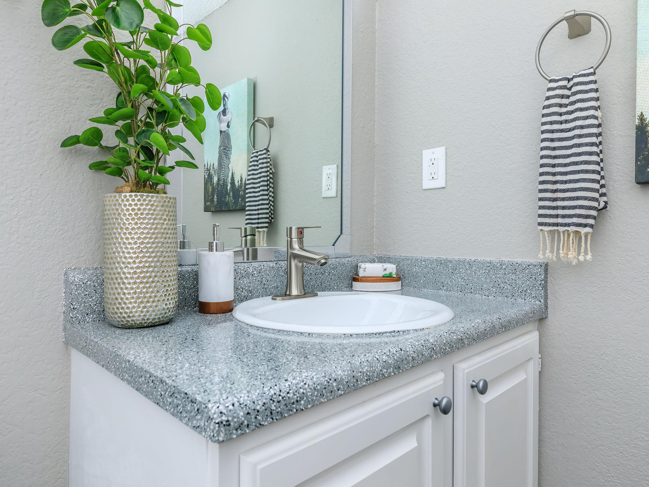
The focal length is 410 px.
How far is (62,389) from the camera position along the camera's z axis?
790 mm

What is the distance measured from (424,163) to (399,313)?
530mm

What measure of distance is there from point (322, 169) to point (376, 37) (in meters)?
0.56

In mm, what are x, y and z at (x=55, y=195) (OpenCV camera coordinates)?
(-505, -90, 780)

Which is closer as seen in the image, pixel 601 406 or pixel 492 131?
pixel 601 406

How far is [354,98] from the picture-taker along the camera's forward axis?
1418 millimetres

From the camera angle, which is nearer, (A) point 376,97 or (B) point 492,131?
(B) point 492,131

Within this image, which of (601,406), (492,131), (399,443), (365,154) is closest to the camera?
(399,443)

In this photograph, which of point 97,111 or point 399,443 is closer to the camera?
point 399,443

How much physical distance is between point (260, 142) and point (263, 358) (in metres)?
0.74

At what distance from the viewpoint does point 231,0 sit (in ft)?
3.52

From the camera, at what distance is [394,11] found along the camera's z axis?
142cm

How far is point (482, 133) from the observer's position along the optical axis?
1.18m

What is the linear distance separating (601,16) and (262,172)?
92cm

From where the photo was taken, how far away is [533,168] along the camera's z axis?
3.53 ft

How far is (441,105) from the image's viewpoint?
50.1 inches

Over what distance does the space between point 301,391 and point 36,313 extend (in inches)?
22.5

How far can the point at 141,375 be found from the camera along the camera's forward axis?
1.75 feet

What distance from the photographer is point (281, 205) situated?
4.01ft

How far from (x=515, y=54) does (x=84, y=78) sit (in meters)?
1.05

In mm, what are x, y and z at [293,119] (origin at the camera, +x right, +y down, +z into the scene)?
(-93, -377, 1252)

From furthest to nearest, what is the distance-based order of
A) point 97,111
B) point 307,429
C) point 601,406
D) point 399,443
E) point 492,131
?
point 492,131
point 601,406
point 97,111
point 399,443
point 307,429

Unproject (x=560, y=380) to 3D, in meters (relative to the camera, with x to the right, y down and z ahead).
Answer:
(0.60, 0.35, 1.05)
